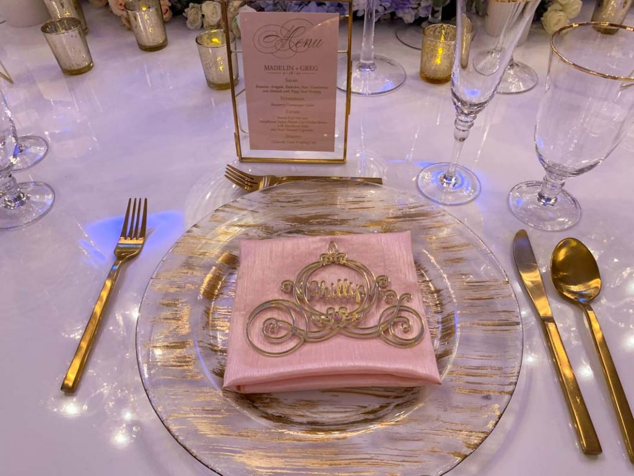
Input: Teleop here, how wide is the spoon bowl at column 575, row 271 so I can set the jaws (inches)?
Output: 1.7 in
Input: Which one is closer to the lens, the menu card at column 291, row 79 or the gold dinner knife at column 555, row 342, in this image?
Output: the gold dinner knife
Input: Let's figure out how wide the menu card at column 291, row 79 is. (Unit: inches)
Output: 3.5 in
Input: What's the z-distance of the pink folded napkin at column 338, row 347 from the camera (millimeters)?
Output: 488 mm
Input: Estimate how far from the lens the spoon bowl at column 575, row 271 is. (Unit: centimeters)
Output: 58.3 cm
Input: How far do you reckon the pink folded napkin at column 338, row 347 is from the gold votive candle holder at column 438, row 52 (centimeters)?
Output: 47.3 cm
